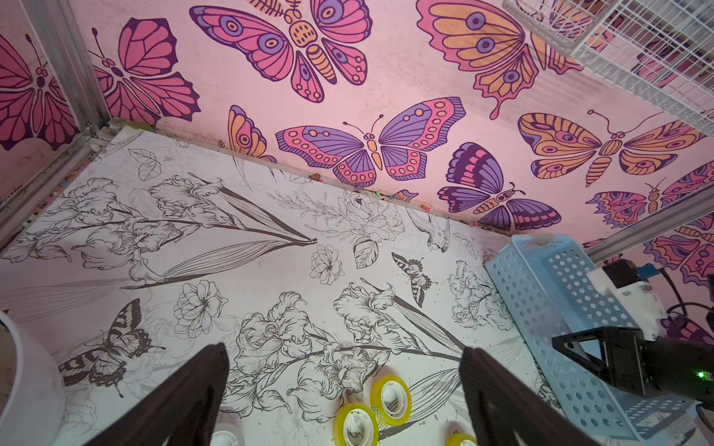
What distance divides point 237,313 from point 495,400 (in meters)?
0.304

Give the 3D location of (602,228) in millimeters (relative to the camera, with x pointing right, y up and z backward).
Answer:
(647, -23, -625)

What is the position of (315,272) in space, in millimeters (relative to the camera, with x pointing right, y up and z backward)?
(-45, -77, -380)

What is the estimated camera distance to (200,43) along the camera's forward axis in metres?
0.365

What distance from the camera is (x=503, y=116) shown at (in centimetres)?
43.0

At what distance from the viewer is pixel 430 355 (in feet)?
1.202

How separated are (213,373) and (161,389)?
0.020 m

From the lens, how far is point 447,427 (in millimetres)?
319

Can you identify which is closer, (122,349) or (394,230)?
(122,349)

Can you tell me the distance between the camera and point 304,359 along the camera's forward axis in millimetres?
309

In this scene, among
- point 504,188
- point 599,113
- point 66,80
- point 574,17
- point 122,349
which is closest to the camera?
point 122,349

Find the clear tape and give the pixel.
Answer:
(225, 438)

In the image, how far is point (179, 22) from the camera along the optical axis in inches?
13.66

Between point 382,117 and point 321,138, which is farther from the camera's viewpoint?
point 321,138

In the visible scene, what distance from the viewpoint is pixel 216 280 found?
1.071 feet

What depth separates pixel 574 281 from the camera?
520 mm

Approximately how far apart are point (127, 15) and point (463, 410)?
2.238 feet

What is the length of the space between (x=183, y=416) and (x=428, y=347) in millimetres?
367
